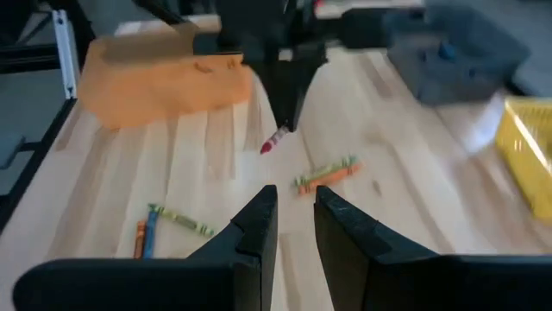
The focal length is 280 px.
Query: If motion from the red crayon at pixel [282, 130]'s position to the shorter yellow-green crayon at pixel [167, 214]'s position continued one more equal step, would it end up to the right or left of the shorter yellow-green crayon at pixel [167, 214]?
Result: left
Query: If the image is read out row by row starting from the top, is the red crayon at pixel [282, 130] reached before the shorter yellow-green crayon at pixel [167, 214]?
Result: yes
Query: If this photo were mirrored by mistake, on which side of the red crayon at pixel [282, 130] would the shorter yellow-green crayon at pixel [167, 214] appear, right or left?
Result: right
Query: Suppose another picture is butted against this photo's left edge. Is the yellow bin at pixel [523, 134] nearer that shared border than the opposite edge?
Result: no
